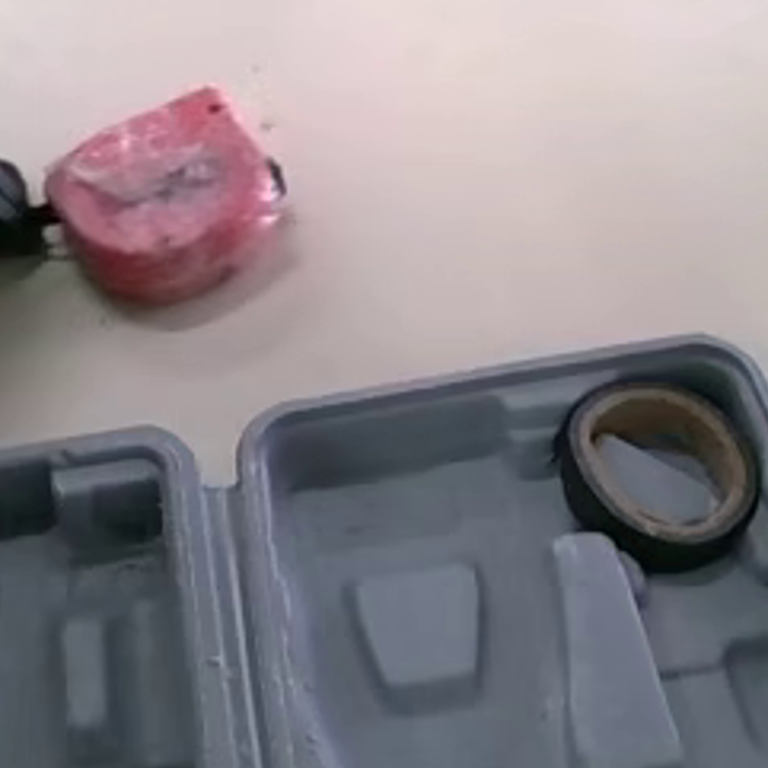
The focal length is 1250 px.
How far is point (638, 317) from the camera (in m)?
0.316
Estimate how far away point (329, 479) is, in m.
0.293
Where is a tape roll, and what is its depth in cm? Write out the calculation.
Pixel: (648, 415)
Edge pixels: (572, 414), (741, 528)
Span in the image = √((741 - 572)² + (528 - 414)²) = 204 px
Real span ≈ 4.4 cm
Depth = focal length · real span / span in the image = 1250 · 4.4 / 204 = 27.0 cm
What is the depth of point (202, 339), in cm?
33.1
